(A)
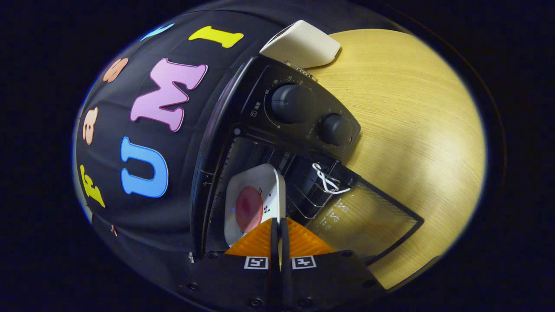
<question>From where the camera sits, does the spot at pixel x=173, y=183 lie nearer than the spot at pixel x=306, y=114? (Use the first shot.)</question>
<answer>No.</answer>
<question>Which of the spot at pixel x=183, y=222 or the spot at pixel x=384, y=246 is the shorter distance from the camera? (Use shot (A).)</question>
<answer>The spot at pixel x=384, y=246.</answer>
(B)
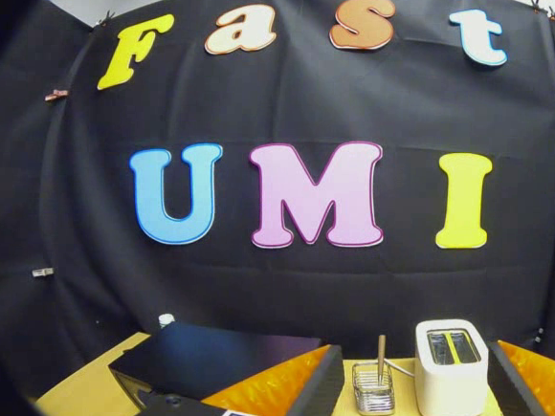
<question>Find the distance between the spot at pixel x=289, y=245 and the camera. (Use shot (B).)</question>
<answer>35.9 in.</answer>
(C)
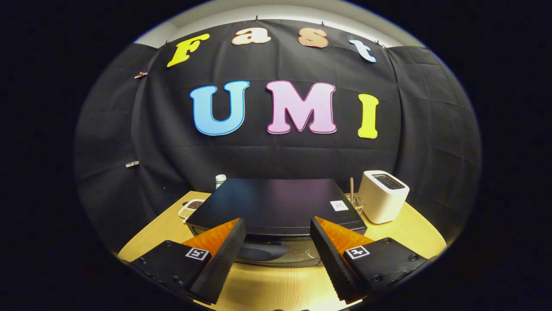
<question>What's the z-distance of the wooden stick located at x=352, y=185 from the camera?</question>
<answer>19.1 in.</answer>
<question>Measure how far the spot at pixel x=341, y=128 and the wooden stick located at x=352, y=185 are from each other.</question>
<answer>15.1 in.</answer>
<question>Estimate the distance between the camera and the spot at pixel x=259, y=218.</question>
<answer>9.0 in.</answer>
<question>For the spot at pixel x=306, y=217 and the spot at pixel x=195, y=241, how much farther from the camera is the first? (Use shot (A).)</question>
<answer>2.6 in.</answer>
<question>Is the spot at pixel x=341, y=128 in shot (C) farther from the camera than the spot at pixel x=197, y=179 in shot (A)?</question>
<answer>Yes.</answer>
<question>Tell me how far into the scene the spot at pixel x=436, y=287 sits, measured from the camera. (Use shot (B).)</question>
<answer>32.4 in.</answer>
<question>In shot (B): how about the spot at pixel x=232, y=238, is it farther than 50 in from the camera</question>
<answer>No.</answer>
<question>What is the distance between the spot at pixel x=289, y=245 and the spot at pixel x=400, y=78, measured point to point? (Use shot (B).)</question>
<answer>26.3 in.</answer>
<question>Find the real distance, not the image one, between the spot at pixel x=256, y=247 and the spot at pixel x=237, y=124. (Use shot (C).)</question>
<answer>24.7 in.</answer>
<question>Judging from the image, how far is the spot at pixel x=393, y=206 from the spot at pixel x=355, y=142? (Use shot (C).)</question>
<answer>19.4 in.</answer>
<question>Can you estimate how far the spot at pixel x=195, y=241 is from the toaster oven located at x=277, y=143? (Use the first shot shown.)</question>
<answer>7.0 in.</answer>
